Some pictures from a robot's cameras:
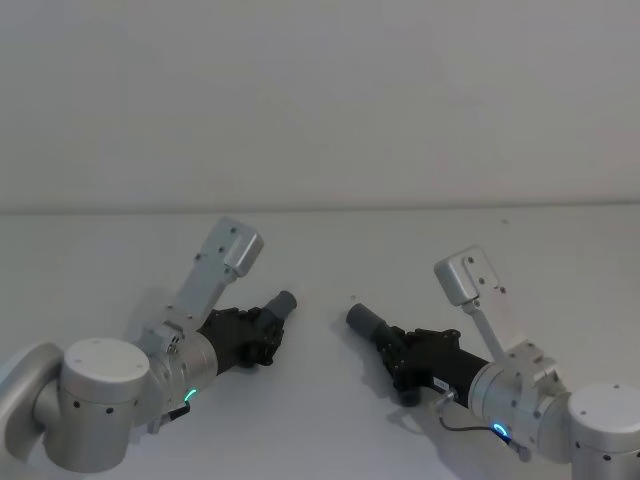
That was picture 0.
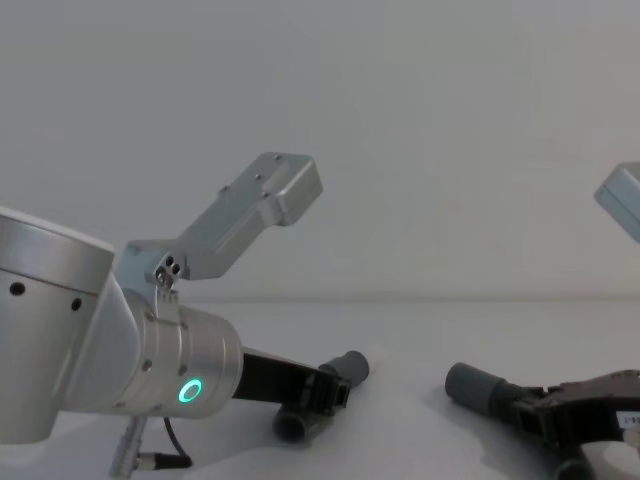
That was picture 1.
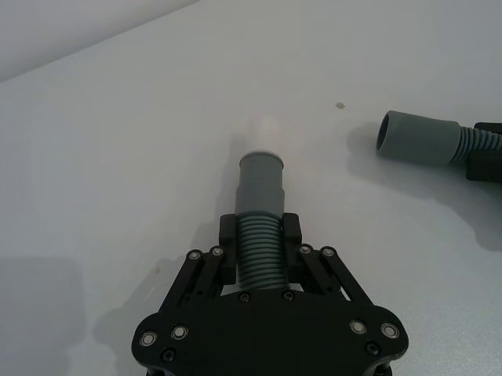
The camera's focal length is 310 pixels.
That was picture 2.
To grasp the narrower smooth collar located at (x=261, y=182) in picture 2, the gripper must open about 2 cm.
